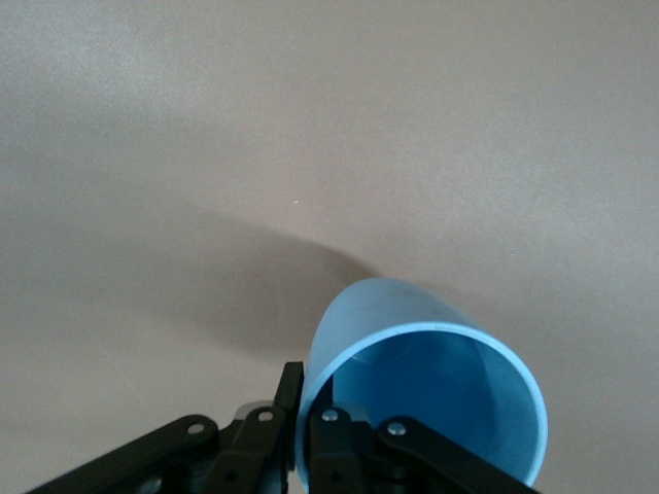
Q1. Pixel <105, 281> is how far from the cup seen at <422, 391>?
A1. 18.7 cm

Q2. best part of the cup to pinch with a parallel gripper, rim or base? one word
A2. Rim

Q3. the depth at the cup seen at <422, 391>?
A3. 19.7 cm

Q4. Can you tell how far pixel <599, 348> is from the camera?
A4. 24.5 cm

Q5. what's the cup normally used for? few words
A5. holding drinks

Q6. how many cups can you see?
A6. just one

